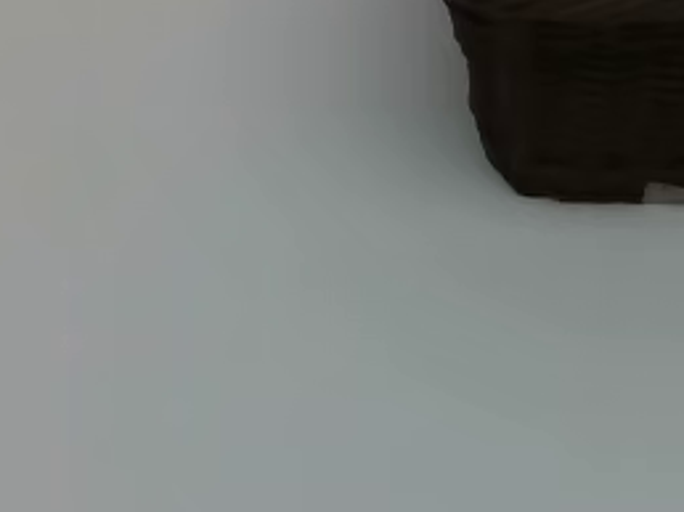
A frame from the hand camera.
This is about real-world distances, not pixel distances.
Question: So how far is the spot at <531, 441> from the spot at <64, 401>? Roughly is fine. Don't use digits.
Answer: fourteen centimetres

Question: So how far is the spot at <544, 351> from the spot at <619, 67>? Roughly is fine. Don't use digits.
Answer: nine centimetres

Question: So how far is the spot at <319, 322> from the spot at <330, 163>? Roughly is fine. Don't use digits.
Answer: seven centimetres

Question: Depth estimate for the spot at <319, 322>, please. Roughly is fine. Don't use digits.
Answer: fifty centimetres

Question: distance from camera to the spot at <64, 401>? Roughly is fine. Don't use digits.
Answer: forty-eight centimetres

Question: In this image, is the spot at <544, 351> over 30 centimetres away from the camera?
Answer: yes

